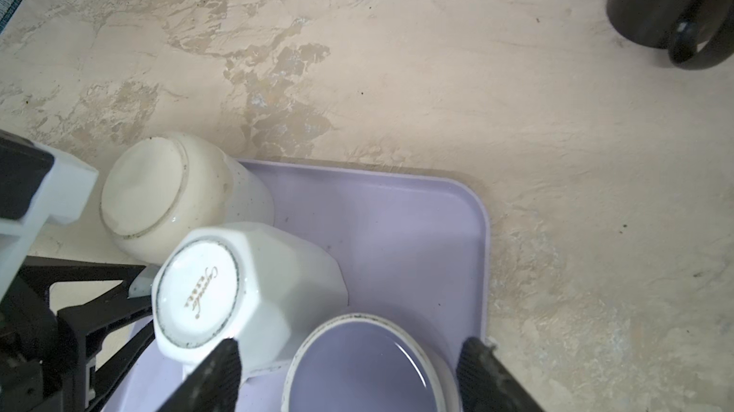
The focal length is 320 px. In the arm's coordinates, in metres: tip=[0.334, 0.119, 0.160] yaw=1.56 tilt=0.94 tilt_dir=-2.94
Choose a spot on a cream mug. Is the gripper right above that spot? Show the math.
Cream mug: at (175, 192)
Where the gripper would land: (380, 353)
Gap right in the image ≈ -0.121 m
Gap up in the image ≈ 0.083 m
Image right, in the arm's axes = (cos(yaw), sin(yaw)) = (cos(1.56), sin(1.56)) = (0.011, 1.000)
Image up, in the arm's axes = (-sin(yaw), cos(yaw)) = (-1.000, 0.011)
Move = gap right × image right + gap up × image up = -0.121 × (0.011, 1.000) + 0.083 × (-1.000, 0.011) = (-0.084, -0.120) m
New position = tip + move = (0.334, 0.119) + (-0.084, -0.120) = (0.250, -0.001) m
Distance to move = √((-0.084)² + (-0.120)²) = 0.146 m
Lined up (within 0.02 m)? 0.146 ≥ 0.02, so no
